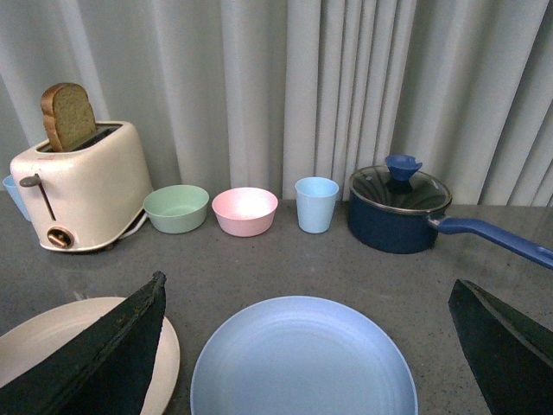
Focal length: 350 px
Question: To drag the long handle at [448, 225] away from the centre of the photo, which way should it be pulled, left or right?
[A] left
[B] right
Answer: [B] right

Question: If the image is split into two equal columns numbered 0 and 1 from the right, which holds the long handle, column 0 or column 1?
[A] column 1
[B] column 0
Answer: [B] column 0

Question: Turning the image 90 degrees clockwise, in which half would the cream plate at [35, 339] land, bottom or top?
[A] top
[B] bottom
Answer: [A] top

